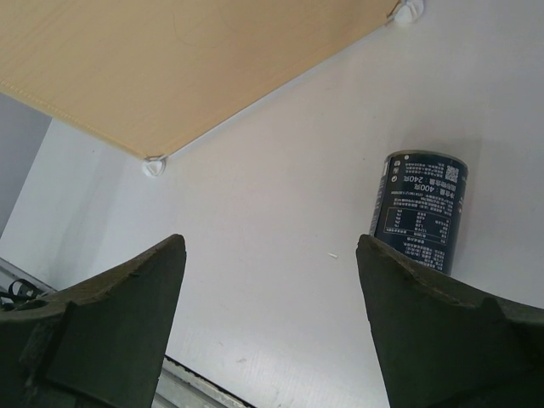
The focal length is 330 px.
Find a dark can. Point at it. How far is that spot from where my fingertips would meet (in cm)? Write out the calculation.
Where the fingertips would meet: at (270, 241), depth: about 14.9 cm
Dark can: at (418, 210), depth: about 26.8 cm
Ahead = object depth - fingertip depth = 26.8 - 14.9 = 11.9 cm
Right of the fingertips: about 11.8 cm
Down from the fingertips: about -1.1 cm
Distance = sqrt(ahead^2 + right^2 + down^2) = sqrt(11.9^2 + 11.8^2 + (-1.1)^2) = 16.8 cm
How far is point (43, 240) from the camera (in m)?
0.58
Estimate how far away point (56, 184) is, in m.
0.61
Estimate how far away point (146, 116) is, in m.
0.41
